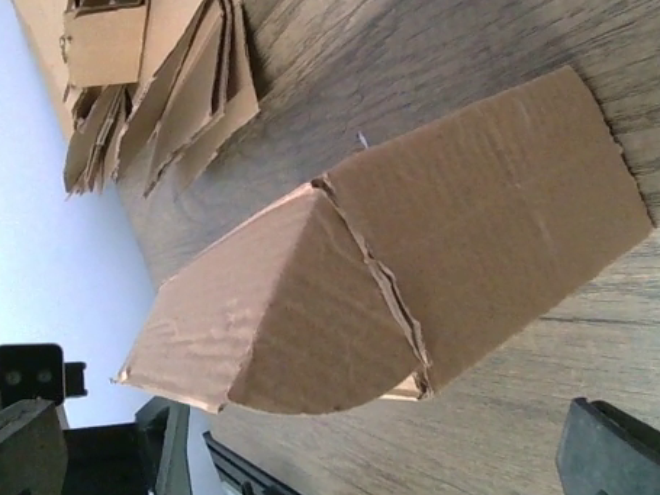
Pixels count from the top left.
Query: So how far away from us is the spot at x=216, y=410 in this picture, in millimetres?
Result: approximately 102 millimetres
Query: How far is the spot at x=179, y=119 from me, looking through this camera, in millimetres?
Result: approximately 349 millimetres
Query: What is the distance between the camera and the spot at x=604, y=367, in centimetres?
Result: approximately 19.3 centimetres
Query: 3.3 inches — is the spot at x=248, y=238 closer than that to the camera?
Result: no
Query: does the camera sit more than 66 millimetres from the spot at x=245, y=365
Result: yes
